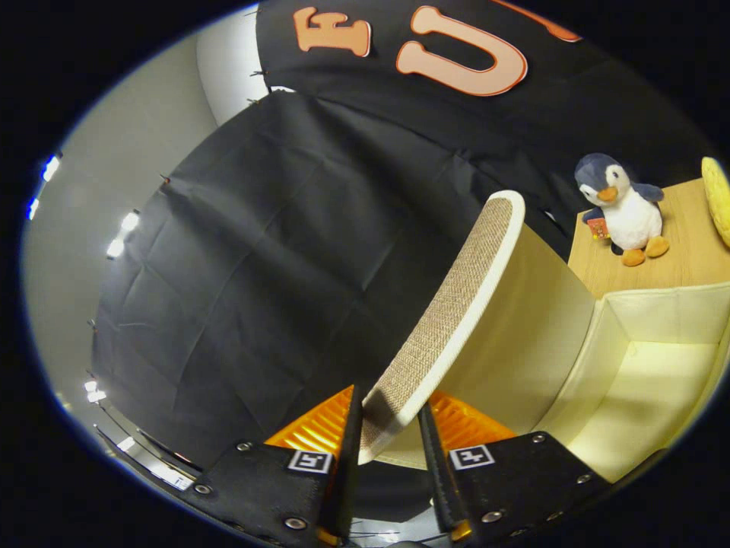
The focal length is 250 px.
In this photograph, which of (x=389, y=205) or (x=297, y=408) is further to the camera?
(x=389, y=205)

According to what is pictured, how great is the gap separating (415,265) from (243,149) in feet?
3.151

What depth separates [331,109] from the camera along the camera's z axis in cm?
84.5

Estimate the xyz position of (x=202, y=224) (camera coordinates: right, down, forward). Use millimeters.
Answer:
(-648, -228, 824)

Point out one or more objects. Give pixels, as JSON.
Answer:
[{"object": "open storage box", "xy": [660, 305]}, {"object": "raised lid", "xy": [455, 320]}]

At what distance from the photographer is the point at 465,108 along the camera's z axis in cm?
54.3

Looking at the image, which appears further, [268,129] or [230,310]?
[268,129]

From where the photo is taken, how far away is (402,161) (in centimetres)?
80.6

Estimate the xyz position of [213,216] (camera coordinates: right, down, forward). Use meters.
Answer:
(-0.607, -0.265, 0.839)

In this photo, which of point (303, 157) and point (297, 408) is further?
point (303, 157)

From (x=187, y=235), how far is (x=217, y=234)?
15.4 centimetres

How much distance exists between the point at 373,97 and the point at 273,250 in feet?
2.411

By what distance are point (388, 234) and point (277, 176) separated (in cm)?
53.0

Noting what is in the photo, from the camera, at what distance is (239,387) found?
67.0cm

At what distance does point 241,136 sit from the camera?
3.005ft

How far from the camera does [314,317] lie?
0.753 metres

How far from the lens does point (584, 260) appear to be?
0.405 metres

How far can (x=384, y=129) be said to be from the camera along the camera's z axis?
2.585 feet
